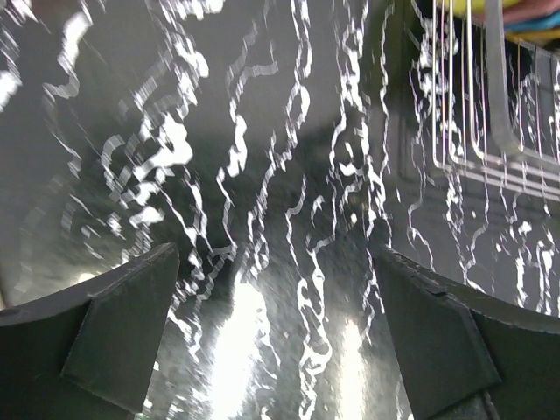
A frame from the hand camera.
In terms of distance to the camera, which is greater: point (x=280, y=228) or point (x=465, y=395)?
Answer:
point (x=280, y=228)
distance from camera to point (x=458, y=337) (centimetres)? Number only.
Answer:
8.2
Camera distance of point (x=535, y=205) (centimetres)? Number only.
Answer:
41.4
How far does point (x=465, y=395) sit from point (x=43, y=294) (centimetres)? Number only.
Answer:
25.8
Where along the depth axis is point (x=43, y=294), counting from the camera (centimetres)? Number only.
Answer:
23.2
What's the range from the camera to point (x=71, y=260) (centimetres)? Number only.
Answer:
24.1
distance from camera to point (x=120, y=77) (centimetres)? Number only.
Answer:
27.3
